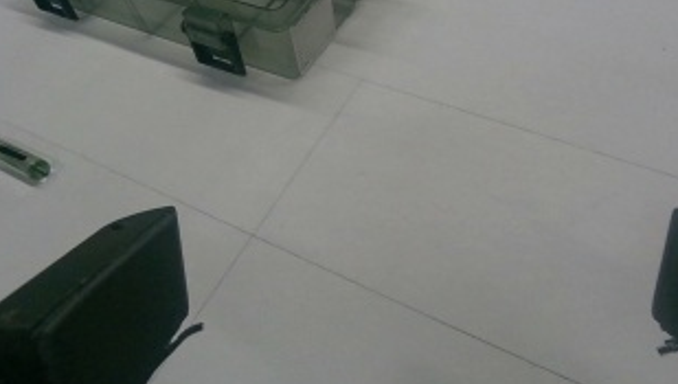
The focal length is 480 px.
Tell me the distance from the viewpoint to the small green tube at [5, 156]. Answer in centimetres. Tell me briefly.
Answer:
The small green tube at [5, 156] sits 22.6 centimetres from the camera.
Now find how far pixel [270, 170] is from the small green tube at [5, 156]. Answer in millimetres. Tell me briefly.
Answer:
The real-world distance between the small green tube at [5, 156] and pixel [270, 170] is approximately 123 millimetres.
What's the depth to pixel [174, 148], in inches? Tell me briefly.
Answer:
The distance from the camera to pixel [174, 148] is 8.7 inches.
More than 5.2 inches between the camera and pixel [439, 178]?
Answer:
Yes
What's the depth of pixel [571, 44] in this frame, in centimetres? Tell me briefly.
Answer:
Seen from the camera, pixel [571, 44] lies at a depth of 22.6 centimetres.
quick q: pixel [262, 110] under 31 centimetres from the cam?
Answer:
Yes
